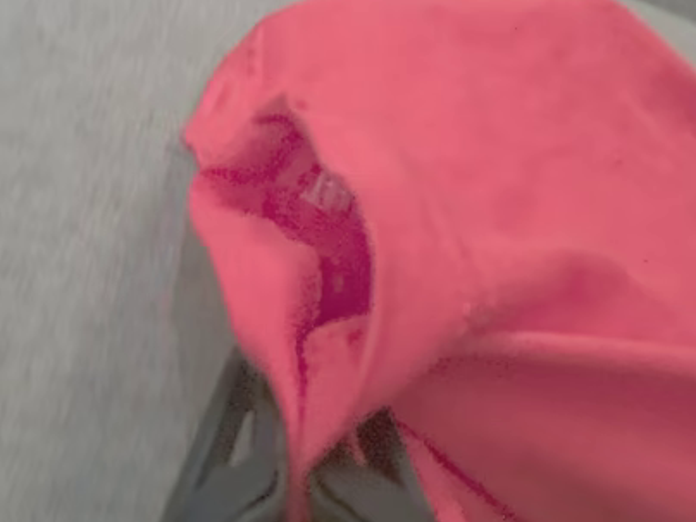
Input: Depth reading at the spot at pixel x=24, y=193, in mm? Leave out the unit.
Output: 190
Input: Depth reading at the spot at pixel x=81, y=500, in mm? Leave out the unit.
Output: 154
Input: Depth reading at the spot at pixel x=691, y=255, in mm? Leave out the unit.
Output: 252
Input: Depth reading at the spot at pixel x=111, y=12, in mm? Leave out the unit.
Output: 243
Input: Depth reading at the spot at pixel x=538, y=61, in mm? Leave out the unit.
Output: 283
Input: Depth reading at the spot at pixel x=534, y=121, in mm? Leave out the unit.
Output: 264
Input: Tell me the distance from the viewpoint to the spot at pixel x=45, y=200. Use mm. Leave out the unit.
Output: 191
